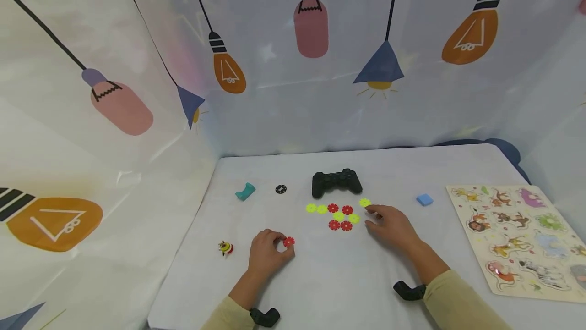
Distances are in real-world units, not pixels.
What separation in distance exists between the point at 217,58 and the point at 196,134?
0.817 ft

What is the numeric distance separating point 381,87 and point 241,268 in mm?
661

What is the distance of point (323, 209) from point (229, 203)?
0.312m

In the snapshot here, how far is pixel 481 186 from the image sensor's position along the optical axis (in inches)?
23.32

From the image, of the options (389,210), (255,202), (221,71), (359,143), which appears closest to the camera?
(389,210)

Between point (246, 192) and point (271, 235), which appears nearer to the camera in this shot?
point (271, 235)

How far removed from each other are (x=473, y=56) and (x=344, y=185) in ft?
1.577

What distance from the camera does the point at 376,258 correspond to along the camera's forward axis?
0.532 metres

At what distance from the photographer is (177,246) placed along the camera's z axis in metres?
0.607

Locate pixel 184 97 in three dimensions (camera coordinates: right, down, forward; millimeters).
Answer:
(-304, -214, 588)

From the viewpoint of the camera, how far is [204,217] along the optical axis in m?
0.675

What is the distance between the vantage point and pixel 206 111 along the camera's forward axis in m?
0.709

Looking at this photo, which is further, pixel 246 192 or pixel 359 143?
pixel 359 143

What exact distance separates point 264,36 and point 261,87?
0.141 meters

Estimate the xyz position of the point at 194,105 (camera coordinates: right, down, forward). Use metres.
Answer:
(-0.297, -0.206, 0.635)

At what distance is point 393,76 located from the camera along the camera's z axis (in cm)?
55.8

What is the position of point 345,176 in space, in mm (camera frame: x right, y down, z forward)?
(161, 34, 641)

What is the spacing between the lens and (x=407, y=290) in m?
0.423

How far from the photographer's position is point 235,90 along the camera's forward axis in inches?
24.72

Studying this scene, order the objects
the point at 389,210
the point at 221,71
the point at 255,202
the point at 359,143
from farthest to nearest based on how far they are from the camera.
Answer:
the point at 359,143 → the point at 255,202 → the point at 221,71 → the point at 389,210

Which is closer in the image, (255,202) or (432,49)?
(432,49)

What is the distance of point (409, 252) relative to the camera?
44.0 cm

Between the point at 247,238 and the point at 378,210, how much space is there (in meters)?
0.373
